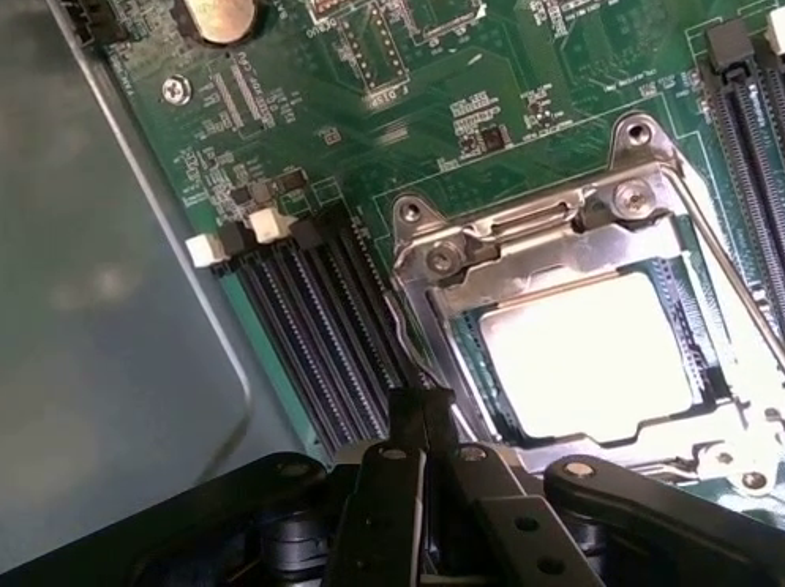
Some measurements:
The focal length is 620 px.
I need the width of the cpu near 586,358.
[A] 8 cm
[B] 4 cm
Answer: B
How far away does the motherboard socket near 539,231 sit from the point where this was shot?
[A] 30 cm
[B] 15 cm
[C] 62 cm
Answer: B
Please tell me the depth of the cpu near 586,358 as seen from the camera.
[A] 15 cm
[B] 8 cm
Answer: A
